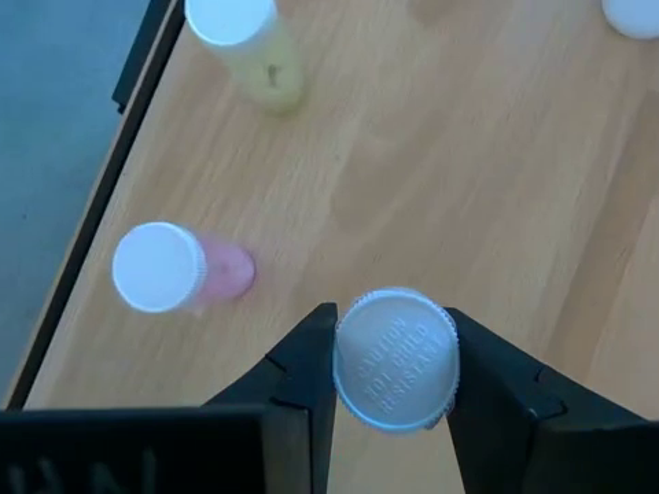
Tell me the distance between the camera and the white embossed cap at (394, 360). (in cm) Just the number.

8.7

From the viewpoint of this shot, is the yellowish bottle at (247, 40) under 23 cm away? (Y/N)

Y

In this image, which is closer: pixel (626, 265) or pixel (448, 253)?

pixel (448, 253)

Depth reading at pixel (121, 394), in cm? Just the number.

19.3

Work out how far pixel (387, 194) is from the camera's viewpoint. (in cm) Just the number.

18.3

